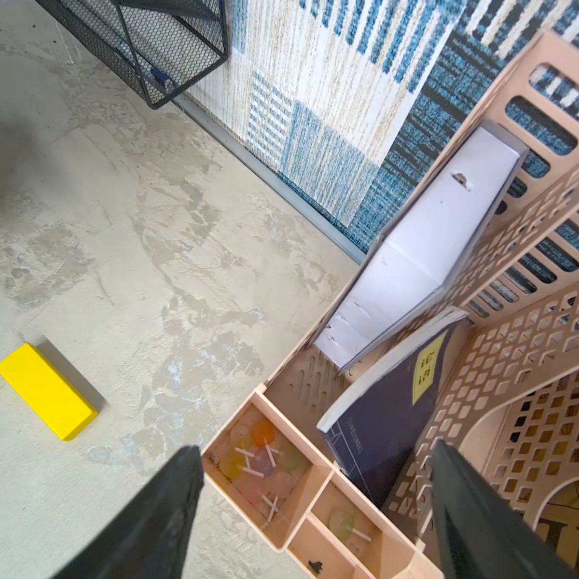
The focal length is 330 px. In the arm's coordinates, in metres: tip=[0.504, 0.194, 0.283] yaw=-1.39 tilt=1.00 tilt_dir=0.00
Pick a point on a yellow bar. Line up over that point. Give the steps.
Yellow bar: at (63, 408)
Spot straight below the gripper: (245, 480)
Offset right in the image ≈ -0.168 m
Offset up in the image ≈ 0.051 m
Image right, in the arm's axes = (cos(yaw), sin(yaw)) = (cos(-1.39), sin(-1.39)) = (0.180, -0.984)
Image up, in the arm's axes = (-sin(yaw), cos(yaw)) = (0.984, 0.180)
Move = offset right × image right + offset up × image up = -0.168 × (0.180, -0.984) + 0.051 × (0.984, 0.180) = (0.020, 0.174) m
Target = tip + move = (0.504, 0.194) + (0.020, 0.174) = (0.524, 0.368) m
Length of the move = √(0.020² + 0.174²) = 0.175 m
Lined up to begin with (within 0.02 m)? 0.175 ≥ 0.02, so no
